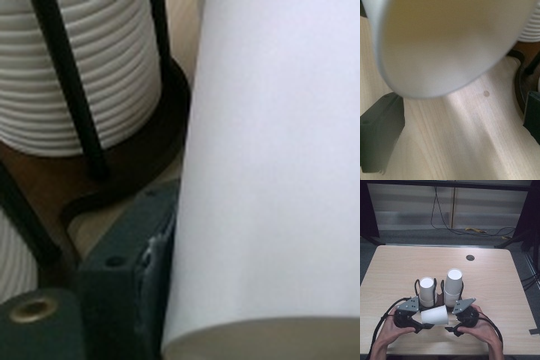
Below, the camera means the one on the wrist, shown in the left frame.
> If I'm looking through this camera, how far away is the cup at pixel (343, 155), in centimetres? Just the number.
6.0
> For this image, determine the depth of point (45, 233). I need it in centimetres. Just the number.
17.0
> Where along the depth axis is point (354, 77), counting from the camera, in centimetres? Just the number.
6.3
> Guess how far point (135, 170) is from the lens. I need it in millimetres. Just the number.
200
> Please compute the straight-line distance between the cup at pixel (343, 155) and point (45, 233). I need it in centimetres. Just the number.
12.9
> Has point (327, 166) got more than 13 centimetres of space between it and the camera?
no
